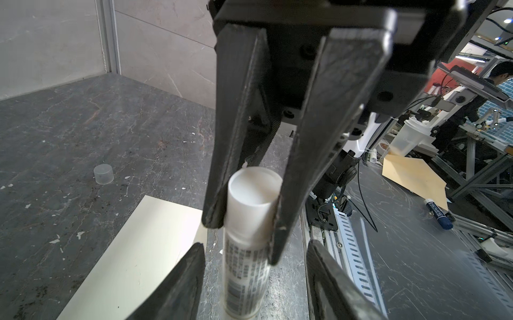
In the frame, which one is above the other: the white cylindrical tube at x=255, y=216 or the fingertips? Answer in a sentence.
In the frame, the white cylindrical tube at x=255, y=216 is above the fingertips.
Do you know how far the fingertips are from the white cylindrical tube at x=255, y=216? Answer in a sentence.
The gap from the gripper tips to the white cylindrical tube at x=255, y=216 is around 0.042 meters.
